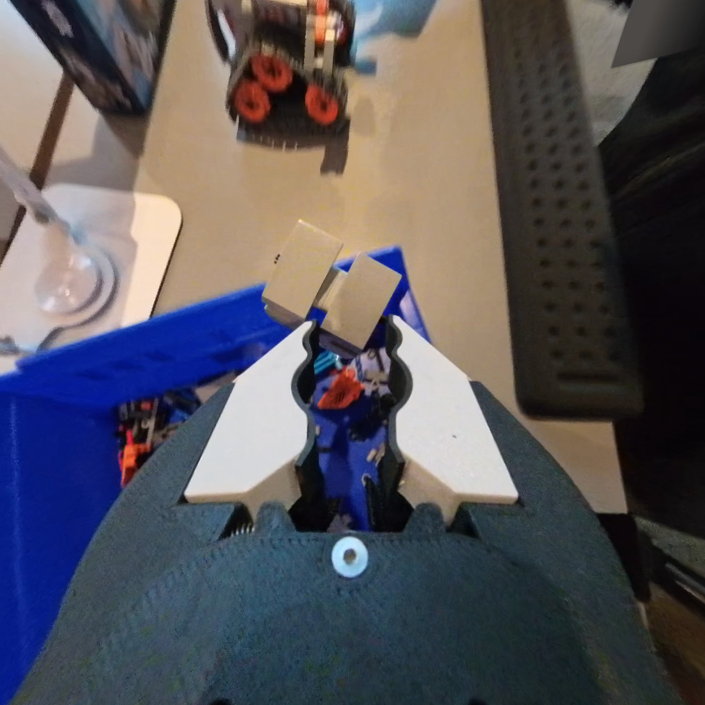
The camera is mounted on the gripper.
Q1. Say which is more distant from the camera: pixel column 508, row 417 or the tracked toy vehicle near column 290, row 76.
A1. My answer is the tracked toy vehicle near column 290, row 76.

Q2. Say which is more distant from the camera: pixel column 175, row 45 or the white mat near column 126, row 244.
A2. My answer is pixel column 175, row 45.

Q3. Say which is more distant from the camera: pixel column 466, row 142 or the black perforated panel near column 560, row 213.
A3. My answer is pixel column 466, row 142.

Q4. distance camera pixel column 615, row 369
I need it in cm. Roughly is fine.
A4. It's roughly 25 cm from the lens.

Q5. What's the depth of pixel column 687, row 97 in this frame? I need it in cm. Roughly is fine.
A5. Maybe 26 cm.

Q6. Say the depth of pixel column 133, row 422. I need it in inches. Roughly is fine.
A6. Its depth is about 10 in.

